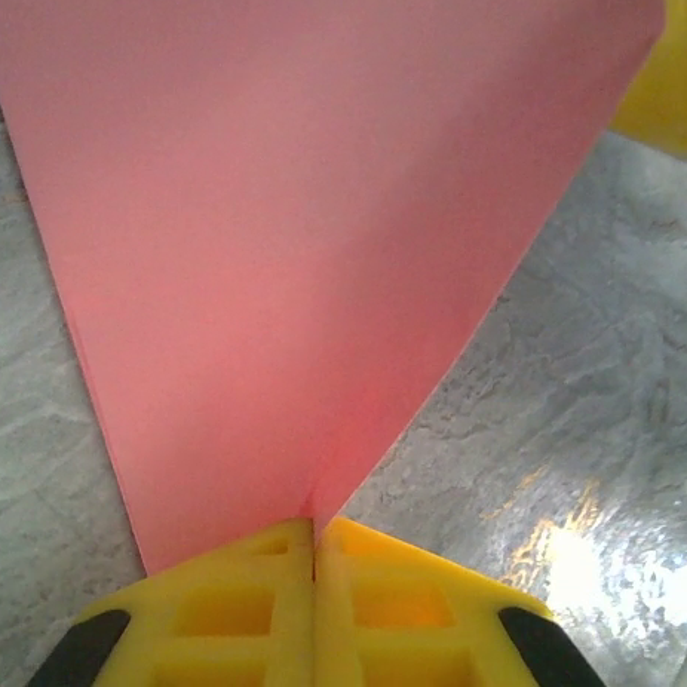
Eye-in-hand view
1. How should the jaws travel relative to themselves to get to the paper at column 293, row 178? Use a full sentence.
The arm brings its fingertips to the paper by translating the gripper 0.1 in to the left, 2.0 in up and 1.7 in forward.
